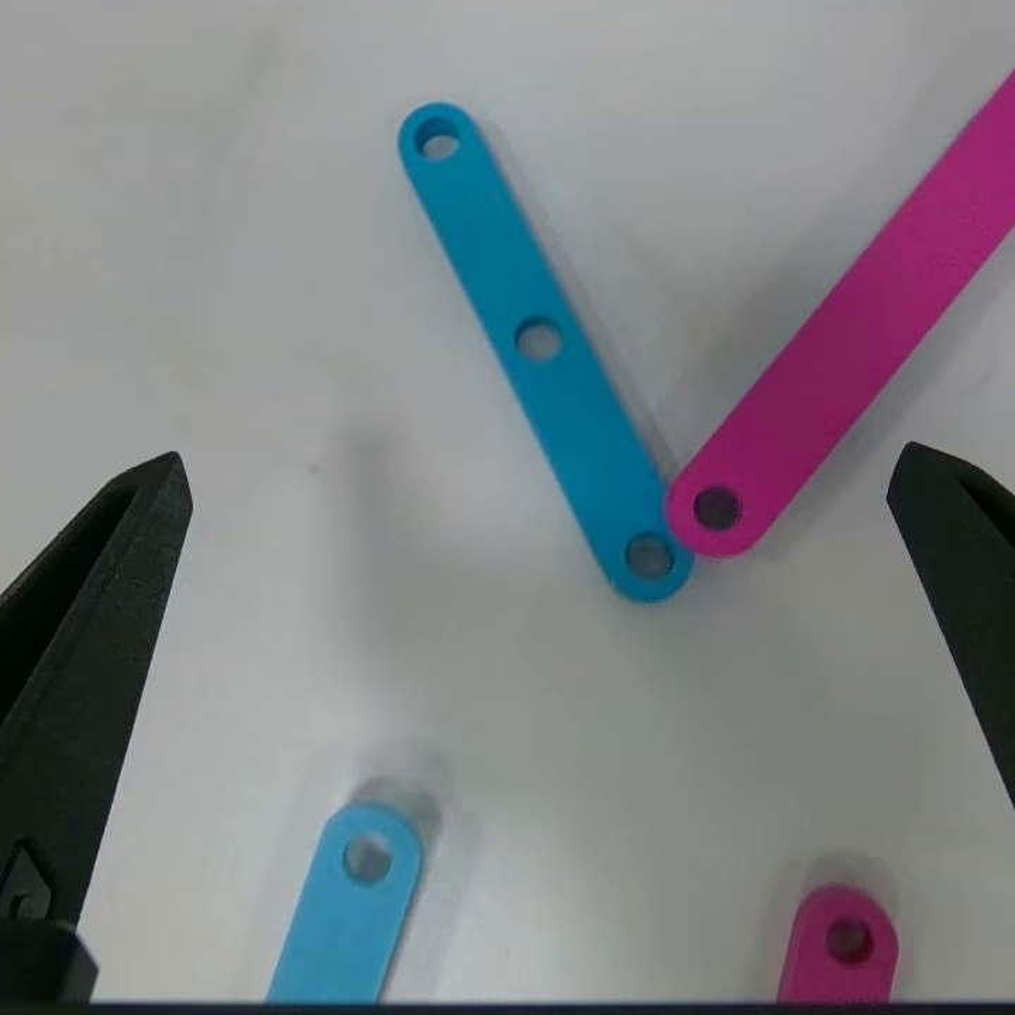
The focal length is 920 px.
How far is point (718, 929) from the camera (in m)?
0.178
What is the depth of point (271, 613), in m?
0.195
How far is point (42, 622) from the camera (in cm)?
9.6
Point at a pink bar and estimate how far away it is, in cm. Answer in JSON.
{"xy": [809, 396], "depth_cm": 17.8}
